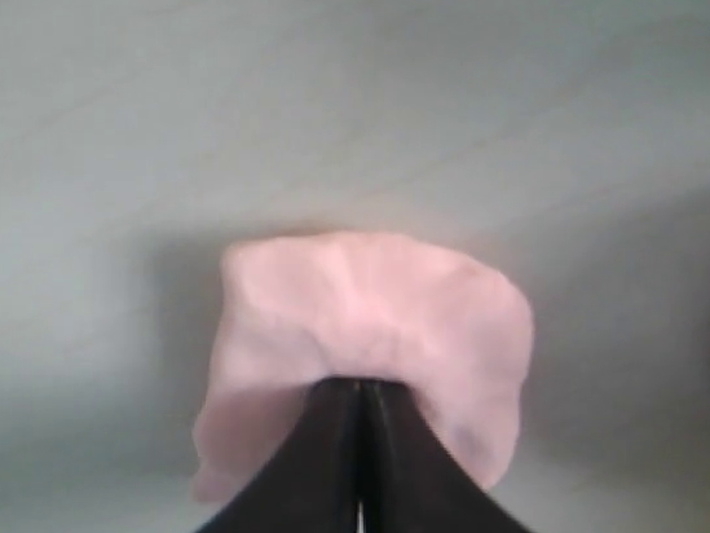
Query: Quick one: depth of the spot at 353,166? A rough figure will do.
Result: 9 centimetres
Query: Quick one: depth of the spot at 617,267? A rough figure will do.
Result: 9 centimetres
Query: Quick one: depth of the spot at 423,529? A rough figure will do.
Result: 7 centimetres
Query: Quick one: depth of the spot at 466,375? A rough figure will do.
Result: 10 centimetres
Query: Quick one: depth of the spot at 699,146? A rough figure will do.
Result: 8 centimetres
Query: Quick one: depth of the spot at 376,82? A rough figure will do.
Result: 8 centimetres
